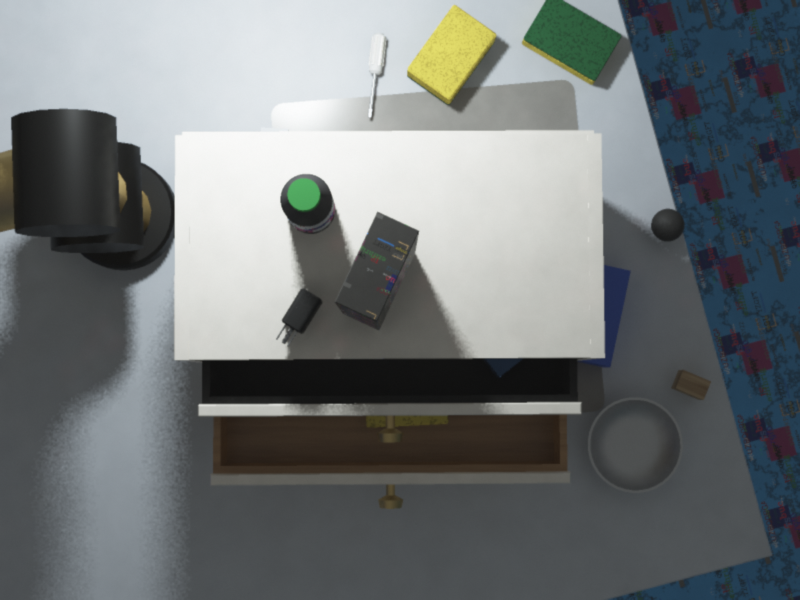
Give me the range from the camera to pixel (654,427).
Approximately 1.58 metres
Is pixel (627,462) or is the bottle at (308,203) the farther one from the camera?
Pixel (627,462)
Tell me how far into the scene the ball at (667,225) sits, measured from the camera.
Approximately 1.56 metres
Estimate depth: pixel (127,252).
Approximately 1.56 metres
In this photo, does the box at (378,270) lie less than 2.1 metres from the point the shot was taken from? (yes/no)
Yes
